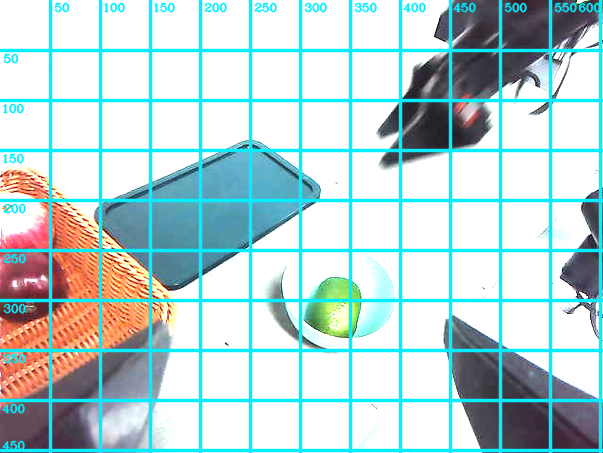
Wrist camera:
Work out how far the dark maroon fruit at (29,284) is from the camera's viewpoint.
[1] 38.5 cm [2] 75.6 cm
[1]
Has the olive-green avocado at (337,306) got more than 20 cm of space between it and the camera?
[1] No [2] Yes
[2]
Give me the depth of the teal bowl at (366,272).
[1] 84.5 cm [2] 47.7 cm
[2]
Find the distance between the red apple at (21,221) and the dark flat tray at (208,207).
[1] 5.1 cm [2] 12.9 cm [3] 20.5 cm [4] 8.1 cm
[3]
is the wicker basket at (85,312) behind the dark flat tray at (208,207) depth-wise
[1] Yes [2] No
[2]
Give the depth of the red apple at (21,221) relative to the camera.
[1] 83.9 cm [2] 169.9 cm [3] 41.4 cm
[3]
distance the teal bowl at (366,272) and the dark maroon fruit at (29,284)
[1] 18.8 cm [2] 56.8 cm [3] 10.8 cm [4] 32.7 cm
[4]
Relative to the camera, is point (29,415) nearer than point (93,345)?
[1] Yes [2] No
[1]
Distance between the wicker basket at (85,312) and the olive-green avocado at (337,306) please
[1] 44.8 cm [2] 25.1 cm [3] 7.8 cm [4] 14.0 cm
[2]
